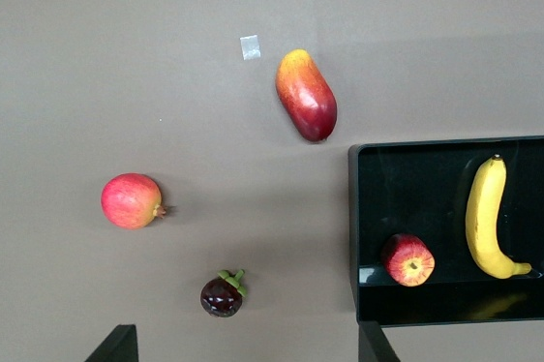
After turning the image a quarter turn counterclockwise, would the banana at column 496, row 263 sit above or below the red apple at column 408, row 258?
above
If this camera image were flipped horizontally once, which side of the red apple would the banana be on: right or left?
left
